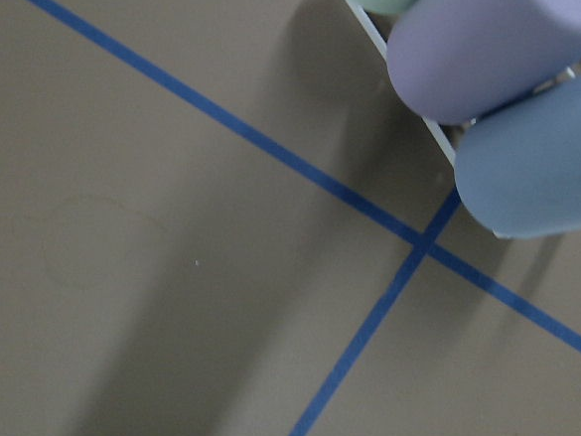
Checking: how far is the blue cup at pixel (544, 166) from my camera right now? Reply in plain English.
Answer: Its depth is about 7.7 in.
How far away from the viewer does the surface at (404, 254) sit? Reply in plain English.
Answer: 12.5 in or so.
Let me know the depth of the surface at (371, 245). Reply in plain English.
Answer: It's about 12.5 in away.
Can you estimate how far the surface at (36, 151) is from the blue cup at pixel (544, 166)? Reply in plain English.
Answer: Around 12.5 in, point to point.
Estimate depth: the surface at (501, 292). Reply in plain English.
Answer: About 12.4 in.
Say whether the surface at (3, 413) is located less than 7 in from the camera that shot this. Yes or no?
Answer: No
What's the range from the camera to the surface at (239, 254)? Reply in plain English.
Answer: Roughly 12.6 in from the viewpoint.
